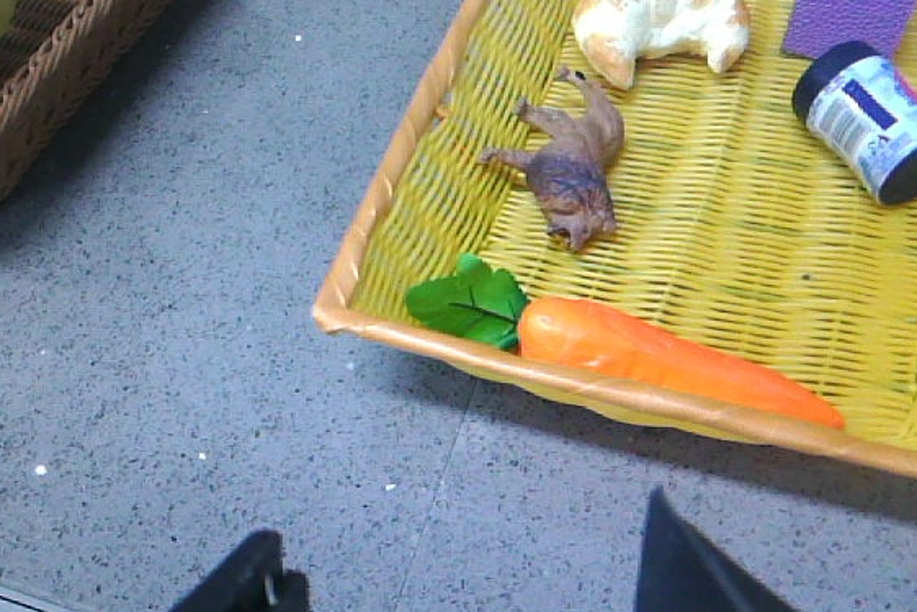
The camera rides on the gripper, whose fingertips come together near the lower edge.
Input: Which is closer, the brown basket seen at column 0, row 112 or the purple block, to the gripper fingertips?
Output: the brown basket
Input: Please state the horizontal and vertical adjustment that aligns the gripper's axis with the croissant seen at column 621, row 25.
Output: right 8.8 centimeters / up 8.8 centimeters
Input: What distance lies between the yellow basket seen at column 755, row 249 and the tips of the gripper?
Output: 33.6 centimeters
